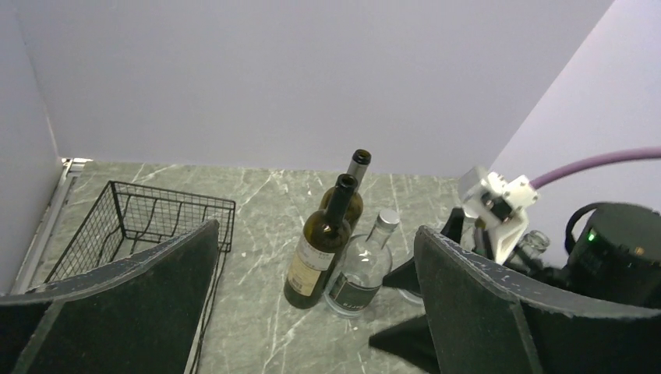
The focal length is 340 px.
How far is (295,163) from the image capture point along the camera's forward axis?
2.968ft

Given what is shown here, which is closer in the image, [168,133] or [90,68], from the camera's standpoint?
[90,68]

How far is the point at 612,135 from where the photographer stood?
78.5 centimetres

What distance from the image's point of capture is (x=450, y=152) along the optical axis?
1.021m

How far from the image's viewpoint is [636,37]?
2.461 feet

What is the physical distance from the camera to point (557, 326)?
0.185 feet

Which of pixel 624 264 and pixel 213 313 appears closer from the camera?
pixel 624 264

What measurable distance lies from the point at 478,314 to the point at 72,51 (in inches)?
30.45

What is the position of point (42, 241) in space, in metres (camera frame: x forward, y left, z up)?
(0.600, 0.518, -0.095)

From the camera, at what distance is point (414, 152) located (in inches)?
38.72

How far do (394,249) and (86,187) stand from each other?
0.682m

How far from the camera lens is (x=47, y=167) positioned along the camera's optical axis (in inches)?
26.30

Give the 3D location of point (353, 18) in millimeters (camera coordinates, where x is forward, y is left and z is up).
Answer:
(677, -48, 346)

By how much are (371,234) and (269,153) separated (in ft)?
1.362

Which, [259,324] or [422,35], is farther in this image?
[422,35]

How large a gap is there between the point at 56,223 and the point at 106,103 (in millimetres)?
253

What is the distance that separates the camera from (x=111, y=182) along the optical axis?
0.556 m

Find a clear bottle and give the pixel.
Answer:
[362, 268]
